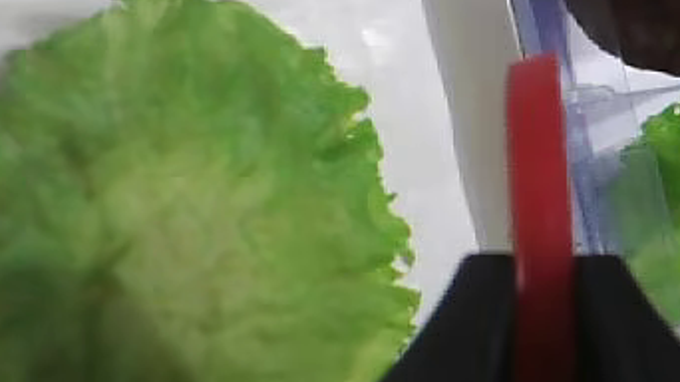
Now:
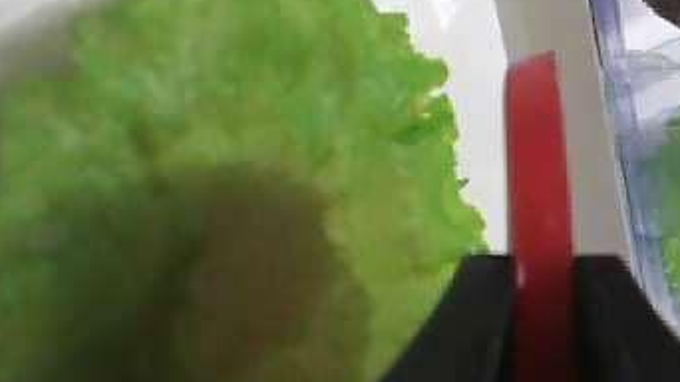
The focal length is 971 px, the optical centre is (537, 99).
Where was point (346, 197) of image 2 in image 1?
[270, 206]
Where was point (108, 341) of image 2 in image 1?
[42, 316]
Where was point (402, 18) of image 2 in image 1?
[322, 52]
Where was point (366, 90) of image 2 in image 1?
[288, 114]
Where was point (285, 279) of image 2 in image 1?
[209, 274]
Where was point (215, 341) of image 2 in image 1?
[142, 322]
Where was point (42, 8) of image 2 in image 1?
out of view
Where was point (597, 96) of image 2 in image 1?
hidden
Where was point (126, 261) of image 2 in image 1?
[59, 251]
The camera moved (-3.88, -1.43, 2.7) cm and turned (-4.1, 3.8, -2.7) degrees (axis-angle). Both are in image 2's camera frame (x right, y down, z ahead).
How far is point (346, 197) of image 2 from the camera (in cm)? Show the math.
Same point in image 1: (270, 206)
Lens distortion: small
With the camera's turn undone = (270, 206) rotated by (4.1, -3.8, 2.7) degrees = (198, 123)
Shift in x = 198 - 346 = -148 px
Pixels from centre = 198 - 537 = -339 px
Depth = (focal length × move right - pixels from centre × move ahead) / shift = (971 × (-3.88) - (-339) × 2.7) / (-148) = (-3767.48 - (-915.3)) / (-148) = -2852.18 / (-148) = 19.3 cm
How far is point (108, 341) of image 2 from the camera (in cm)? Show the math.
Same point in image 1: (42, 316)
Lens distortion: small
With the camera's turn undone = (42, 316) rotated by (4.1, -3.8, 2.7) degrees = (-44, 225)
Shift in x = -44 - 108 = -152 px
Pixels from centre = -44 - 537 = -581 px
Depth = (focal length × move right - pixels from centre × move ahead) / shift = (971 × (-3.88) - (-581) × 2.7) / (-152) = (-3767.48 - (-1568.7)) / (-152) = -2198.78 / (-152) = 14.5 cm
